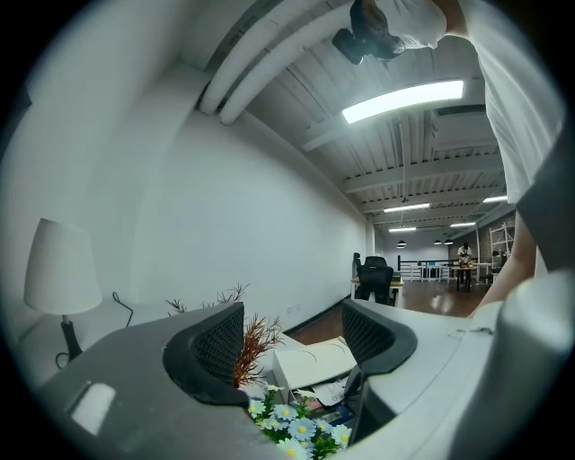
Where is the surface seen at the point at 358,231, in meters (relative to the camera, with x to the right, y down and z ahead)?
(2.010, 0.031, 3.616)

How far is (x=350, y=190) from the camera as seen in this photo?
9.173ft

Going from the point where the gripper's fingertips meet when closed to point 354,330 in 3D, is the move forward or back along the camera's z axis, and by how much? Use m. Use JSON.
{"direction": "back", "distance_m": 0.025}

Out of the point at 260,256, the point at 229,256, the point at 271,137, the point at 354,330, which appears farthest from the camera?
the point at 271,137

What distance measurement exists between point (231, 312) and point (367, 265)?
193.5 cm

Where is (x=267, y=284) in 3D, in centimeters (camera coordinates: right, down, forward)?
(-21.9, 56.1, 133.9)

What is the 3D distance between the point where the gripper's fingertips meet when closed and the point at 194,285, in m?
1.096

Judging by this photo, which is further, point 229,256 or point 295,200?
point 295,200

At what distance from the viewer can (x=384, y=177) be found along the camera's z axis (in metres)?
2.302

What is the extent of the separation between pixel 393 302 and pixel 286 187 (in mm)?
2154

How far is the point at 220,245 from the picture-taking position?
1.047 m

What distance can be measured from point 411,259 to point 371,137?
3.677m

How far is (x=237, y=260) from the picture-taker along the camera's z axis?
1.141m

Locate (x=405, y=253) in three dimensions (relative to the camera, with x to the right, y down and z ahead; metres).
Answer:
(3.565, 0.719, 3.346)

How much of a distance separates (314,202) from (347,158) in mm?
1105

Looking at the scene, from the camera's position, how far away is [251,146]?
132.1 cm

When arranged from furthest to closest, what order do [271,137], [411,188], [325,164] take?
[411,188] → [325,164] → [271,137]

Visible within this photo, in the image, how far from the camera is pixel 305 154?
6.193ft

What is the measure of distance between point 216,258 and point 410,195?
4513 millimetres

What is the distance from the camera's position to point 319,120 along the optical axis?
156.1 cm

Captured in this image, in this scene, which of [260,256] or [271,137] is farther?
[271,137]

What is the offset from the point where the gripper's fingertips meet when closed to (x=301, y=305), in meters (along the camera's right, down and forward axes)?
(0.167, 0.970, 1.578)

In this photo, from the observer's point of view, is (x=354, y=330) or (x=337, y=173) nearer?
(x=354, y=330)

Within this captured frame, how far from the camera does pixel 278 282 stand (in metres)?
1.445

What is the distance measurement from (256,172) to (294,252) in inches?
40.64

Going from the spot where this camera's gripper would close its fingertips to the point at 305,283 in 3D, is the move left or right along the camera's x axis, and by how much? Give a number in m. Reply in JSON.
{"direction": "right", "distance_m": 0.218}

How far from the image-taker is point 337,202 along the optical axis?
2.699 metres
